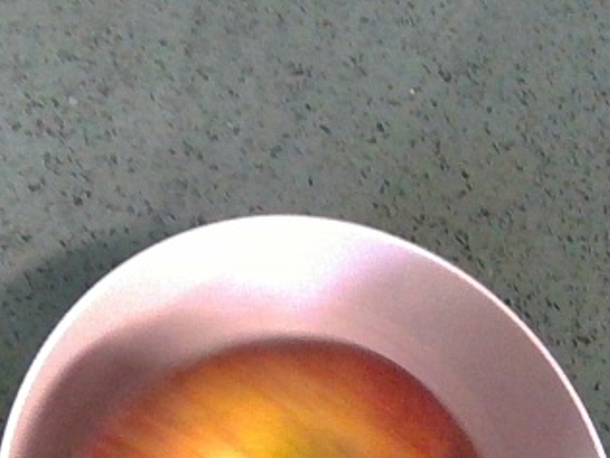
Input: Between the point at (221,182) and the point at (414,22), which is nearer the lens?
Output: The point at (221,182).
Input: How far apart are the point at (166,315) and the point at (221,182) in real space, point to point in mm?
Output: 73 millimeters.
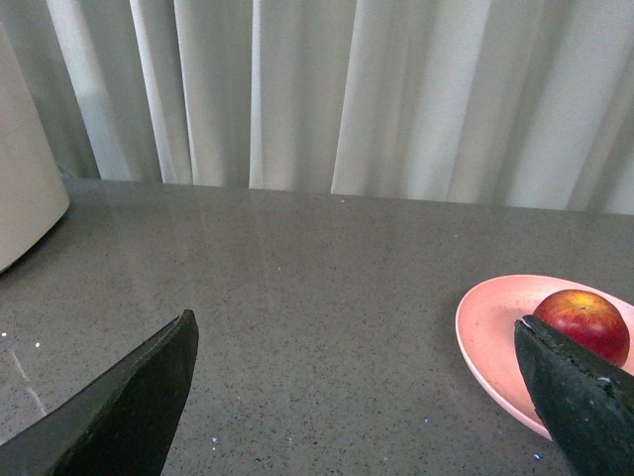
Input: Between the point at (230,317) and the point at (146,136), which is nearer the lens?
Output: The point at (230,317).
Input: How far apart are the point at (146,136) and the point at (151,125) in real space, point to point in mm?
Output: 26 millimeters.
